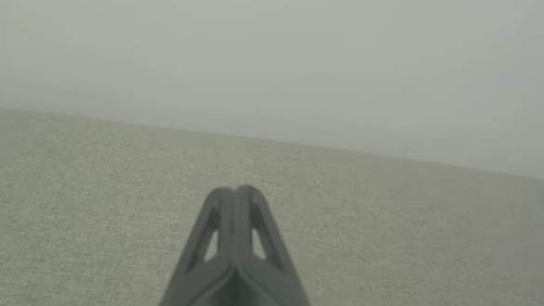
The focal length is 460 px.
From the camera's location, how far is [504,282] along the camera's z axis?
321mm

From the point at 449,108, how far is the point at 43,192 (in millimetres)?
549

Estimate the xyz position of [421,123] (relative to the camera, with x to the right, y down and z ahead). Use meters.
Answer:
(0.215, -0.043, 0.674)

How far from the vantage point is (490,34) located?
622mm

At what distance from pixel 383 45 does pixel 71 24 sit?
1.339 feet

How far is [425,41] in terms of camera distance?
2.037ft

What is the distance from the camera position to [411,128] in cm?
67.8

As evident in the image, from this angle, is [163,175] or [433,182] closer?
[163,175]

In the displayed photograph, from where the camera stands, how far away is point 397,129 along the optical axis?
0.676 m

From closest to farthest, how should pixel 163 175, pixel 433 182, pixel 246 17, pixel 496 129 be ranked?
pixel 163 175
pixel 433 182
pixel 246 17
pixel 496 129

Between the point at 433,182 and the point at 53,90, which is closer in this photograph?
the point at 433,182

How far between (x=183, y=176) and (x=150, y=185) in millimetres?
31

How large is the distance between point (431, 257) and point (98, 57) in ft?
1.594

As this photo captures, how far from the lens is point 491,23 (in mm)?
616

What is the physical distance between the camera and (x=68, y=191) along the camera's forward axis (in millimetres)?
332

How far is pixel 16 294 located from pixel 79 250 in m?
0.045

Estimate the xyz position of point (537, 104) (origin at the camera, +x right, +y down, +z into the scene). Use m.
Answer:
(0.381, -0.071, 0.672)

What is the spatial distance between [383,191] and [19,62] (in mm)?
504

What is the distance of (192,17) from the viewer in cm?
58.9

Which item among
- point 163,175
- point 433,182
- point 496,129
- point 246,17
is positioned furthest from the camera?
point 496,129

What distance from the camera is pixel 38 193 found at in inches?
12.73

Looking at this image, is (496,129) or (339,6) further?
(496,129)

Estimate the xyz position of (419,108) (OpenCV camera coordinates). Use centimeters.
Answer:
(20.9, -6.4, 66.5)
